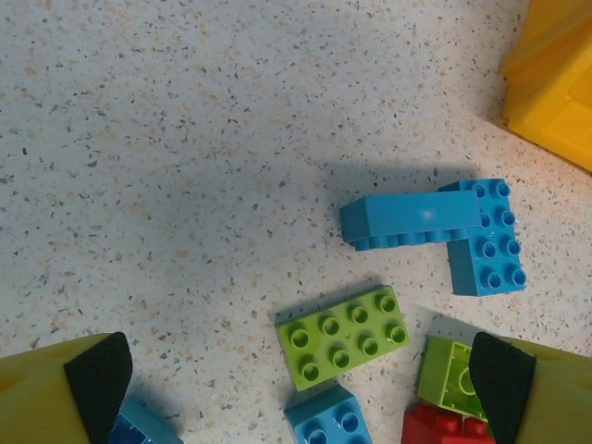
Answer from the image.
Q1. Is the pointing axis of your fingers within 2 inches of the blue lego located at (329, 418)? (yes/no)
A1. No

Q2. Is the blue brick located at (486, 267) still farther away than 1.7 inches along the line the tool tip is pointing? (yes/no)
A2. Yes

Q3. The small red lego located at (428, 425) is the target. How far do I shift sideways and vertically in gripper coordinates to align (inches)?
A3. Right by 2.4 inches / down by 3.6 inches

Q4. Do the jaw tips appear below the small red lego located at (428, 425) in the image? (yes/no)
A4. No

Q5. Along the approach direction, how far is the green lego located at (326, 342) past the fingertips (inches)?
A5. 2.4 inches

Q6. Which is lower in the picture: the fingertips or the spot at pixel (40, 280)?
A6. The fingertips

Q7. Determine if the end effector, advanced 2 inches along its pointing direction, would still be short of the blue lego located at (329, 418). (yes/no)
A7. No

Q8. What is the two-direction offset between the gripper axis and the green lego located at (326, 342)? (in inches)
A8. Right by 0.5 inches / down by 2.3 inches

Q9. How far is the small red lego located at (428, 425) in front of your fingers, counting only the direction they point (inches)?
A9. 1.6 inches

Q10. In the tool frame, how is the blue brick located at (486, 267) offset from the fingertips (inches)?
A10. Right by 3.9 inches / down by 1.4 inches / forward by 3.7 inches

